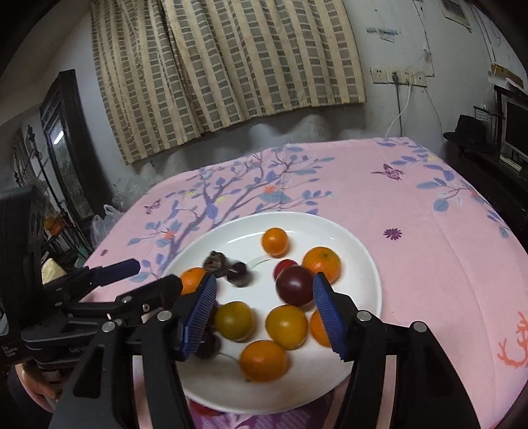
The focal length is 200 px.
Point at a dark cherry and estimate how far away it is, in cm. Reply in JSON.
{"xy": [239, 276], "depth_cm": 22.6}
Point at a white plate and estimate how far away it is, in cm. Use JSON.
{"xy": [215, 383], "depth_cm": 14.0}
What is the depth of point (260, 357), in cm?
13.2
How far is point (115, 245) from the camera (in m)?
0.409
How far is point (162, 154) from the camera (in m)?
1.089
